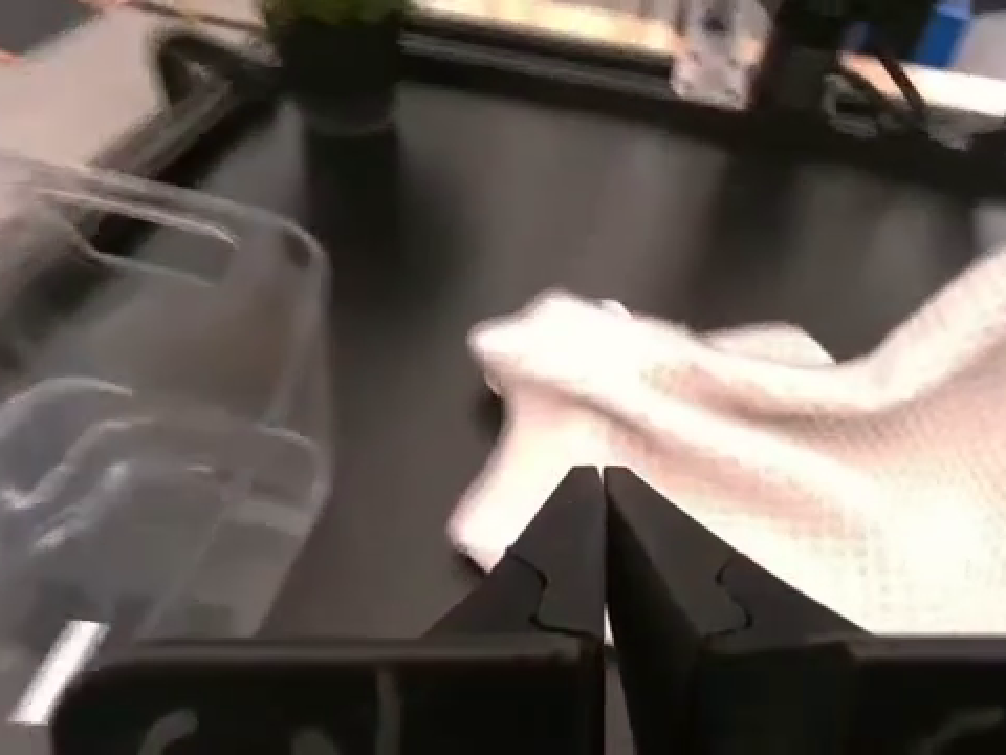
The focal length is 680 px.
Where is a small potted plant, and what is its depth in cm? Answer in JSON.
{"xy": [332, 34], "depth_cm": 37.2}
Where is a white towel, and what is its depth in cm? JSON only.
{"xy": [895, 470], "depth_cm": 30.2}
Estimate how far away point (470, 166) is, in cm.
44.8
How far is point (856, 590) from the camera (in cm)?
26.8
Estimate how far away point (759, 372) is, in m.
0.31
